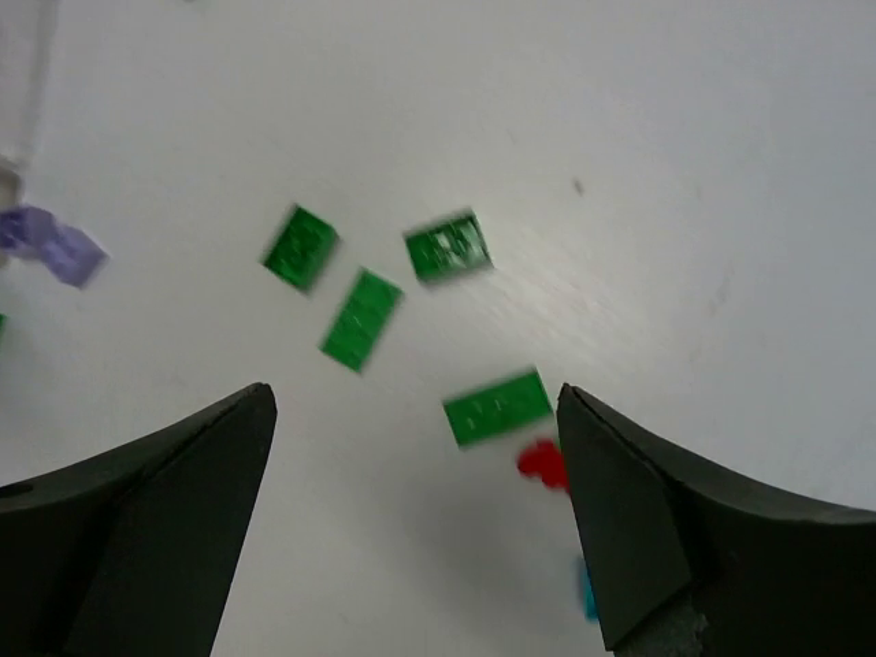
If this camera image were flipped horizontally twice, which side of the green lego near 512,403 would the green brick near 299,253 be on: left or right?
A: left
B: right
A: left
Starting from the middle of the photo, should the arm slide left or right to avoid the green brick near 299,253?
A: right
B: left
A: right
